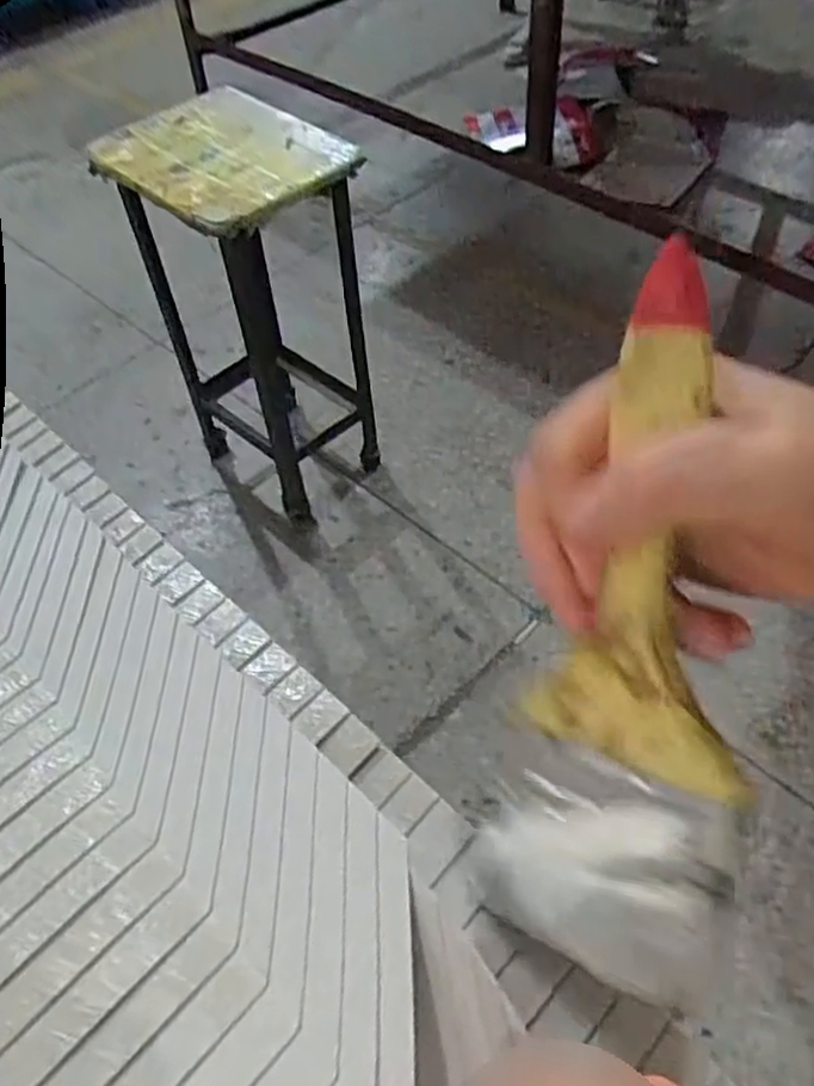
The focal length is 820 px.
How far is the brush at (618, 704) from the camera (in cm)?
22.0
